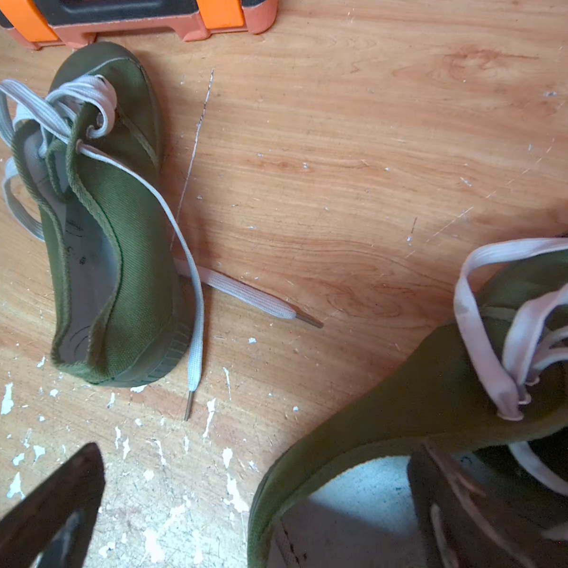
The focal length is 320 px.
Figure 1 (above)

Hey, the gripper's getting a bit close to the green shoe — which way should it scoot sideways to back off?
right
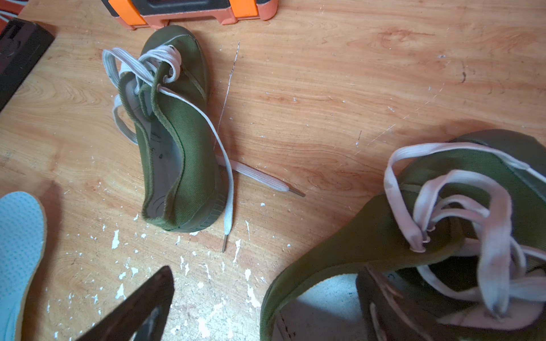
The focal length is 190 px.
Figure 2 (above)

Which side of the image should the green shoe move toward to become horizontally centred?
right
